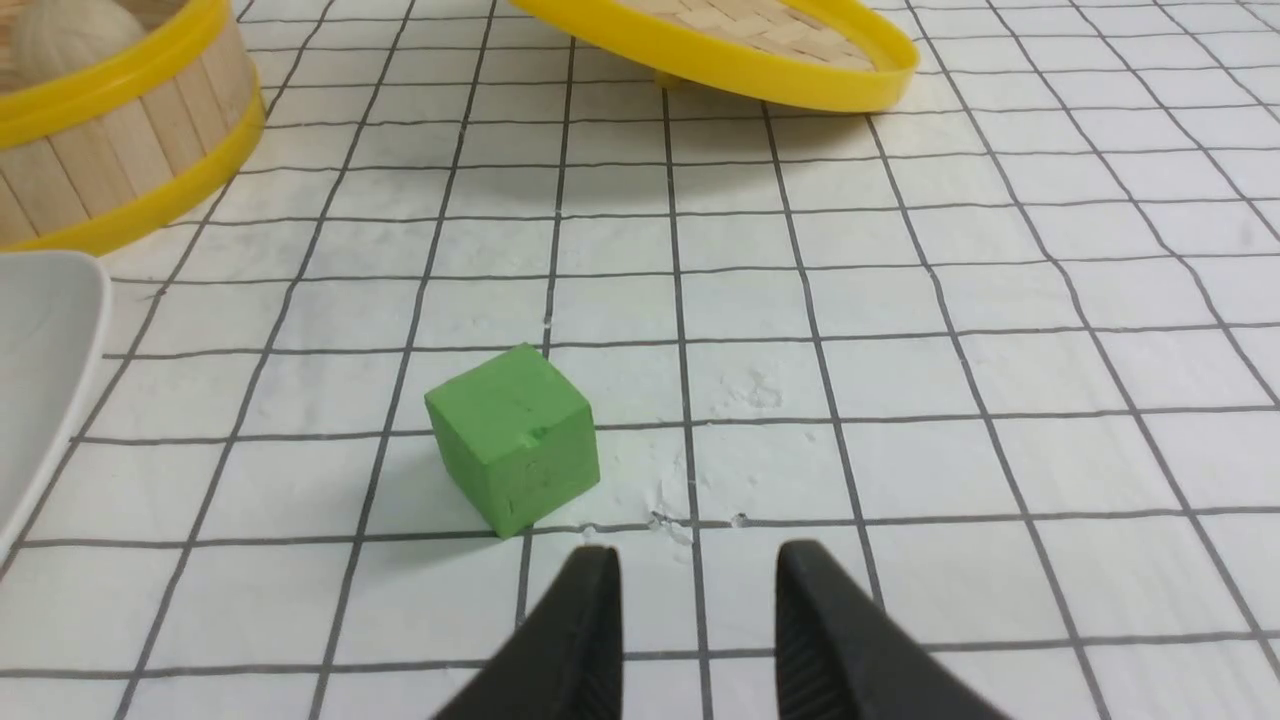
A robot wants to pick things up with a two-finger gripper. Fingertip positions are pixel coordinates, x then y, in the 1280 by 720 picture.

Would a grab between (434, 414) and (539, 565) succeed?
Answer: Yes

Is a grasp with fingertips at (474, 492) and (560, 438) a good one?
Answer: No

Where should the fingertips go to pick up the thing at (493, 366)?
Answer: [[432, 514], [597, 419]]

